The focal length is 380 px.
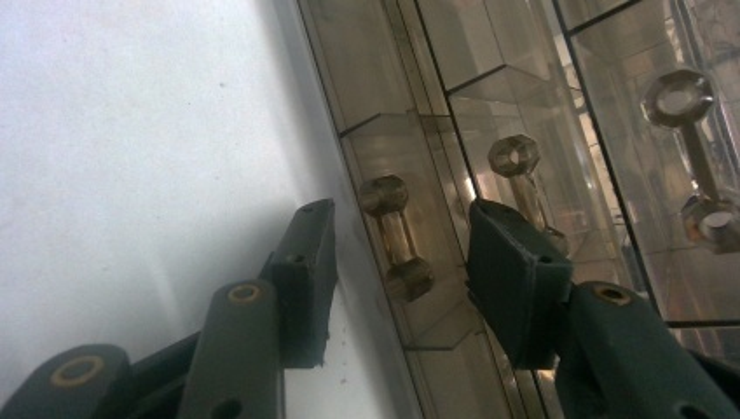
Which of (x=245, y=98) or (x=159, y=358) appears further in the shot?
(x=245, y=98)

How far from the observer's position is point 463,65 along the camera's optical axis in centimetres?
10.4

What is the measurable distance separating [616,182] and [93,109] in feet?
0.375

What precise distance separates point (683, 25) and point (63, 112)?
0.123m

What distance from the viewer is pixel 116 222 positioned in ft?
0.251

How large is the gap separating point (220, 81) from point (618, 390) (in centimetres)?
10.7

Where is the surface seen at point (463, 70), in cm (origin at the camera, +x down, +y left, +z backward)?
(-3.8, -2.6, -10.4)

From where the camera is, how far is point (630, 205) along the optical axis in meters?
0.084

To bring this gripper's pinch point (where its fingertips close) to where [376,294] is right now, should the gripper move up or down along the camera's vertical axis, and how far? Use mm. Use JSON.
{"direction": "down", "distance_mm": 22}

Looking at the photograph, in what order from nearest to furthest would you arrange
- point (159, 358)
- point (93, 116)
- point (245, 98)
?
point (159, 358) < point (93, 116) < point (245, 98)

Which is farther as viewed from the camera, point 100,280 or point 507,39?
point 507,39

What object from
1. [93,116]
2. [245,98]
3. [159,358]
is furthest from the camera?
[245,98]

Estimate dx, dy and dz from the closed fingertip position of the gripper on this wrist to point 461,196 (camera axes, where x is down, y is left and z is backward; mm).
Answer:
(-10, -14, 19)

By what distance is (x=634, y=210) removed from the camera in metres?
0.084

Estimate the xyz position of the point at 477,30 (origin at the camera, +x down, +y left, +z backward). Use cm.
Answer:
(-4.7, -2.9, -10.0)

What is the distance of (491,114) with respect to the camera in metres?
0.101

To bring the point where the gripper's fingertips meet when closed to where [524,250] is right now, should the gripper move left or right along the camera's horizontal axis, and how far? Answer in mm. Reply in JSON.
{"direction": "right", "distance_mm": 20}

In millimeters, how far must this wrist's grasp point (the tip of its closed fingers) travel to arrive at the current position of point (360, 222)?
19

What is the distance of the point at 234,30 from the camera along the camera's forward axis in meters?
0.109

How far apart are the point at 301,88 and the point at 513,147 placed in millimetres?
68

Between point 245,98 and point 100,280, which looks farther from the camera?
point 245,98

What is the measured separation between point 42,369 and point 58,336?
2.0cm

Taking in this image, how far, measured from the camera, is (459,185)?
0.305ft

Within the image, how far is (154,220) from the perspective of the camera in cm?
8.2

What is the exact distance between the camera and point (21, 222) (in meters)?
0.066

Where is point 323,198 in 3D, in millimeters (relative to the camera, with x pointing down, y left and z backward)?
(-3, 13, -112)

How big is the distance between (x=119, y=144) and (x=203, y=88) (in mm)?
27
